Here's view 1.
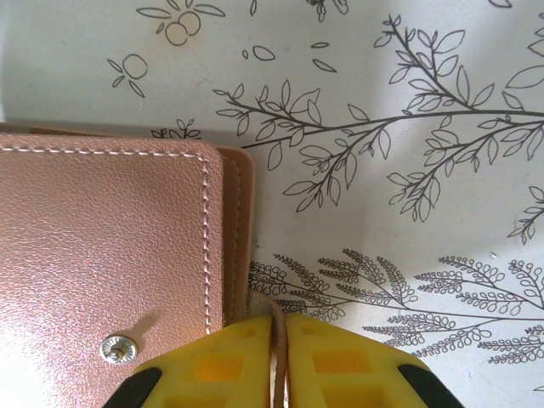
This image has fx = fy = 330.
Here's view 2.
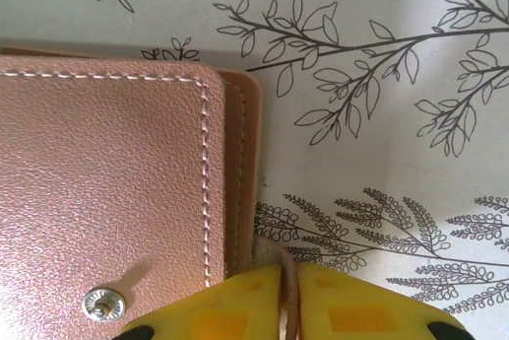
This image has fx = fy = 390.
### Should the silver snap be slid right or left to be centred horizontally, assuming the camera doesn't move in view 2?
right

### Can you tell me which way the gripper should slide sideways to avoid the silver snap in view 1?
right

